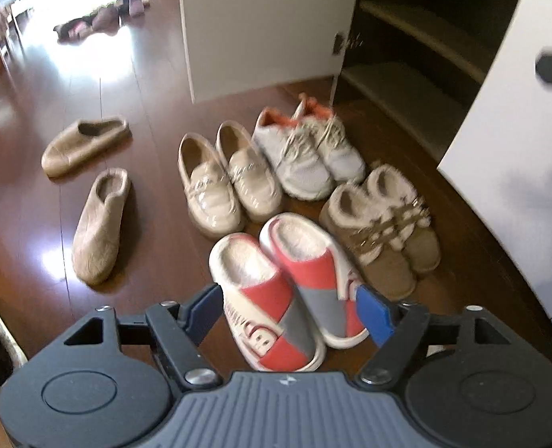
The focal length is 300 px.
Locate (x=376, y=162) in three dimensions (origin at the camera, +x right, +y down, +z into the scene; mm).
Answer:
(252, -155, 710)

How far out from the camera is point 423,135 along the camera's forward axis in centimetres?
58.7

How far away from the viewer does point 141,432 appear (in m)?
0.043

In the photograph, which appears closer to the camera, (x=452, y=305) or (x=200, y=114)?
(x=452, y=305)

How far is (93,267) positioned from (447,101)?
3.115 ft

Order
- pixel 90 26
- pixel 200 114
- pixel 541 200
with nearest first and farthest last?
pixel 541 200 → pixel 200 114 → pixel 90 26

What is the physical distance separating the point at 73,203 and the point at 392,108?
80.0 centimetres

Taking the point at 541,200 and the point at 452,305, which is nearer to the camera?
the point at 541,200

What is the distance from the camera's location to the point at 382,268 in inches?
19.65

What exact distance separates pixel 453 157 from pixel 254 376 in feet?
1.935

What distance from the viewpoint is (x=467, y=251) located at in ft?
1.904

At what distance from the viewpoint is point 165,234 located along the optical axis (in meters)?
0.574

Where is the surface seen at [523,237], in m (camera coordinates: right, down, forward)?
(0.454, 0.026, 0.411)

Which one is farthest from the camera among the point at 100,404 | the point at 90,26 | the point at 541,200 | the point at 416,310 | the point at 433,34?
the point at 90,26

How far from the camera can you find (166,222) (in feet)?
1.933

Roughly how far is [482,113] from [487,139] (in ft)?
0.158

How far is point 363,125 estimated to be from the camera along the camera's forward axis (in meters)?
0.792

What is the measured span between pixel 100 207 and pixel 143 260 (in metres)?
0.158

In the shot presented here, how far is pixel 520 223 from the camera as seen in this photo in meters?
0.409

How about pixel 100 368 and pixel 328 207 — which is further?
pixel 328 207

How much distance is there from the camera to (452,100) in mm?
699

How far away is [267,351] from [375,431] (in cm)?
39.5

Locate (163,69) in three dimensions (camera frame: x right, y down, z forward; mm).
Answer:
(-424, -566, 941)
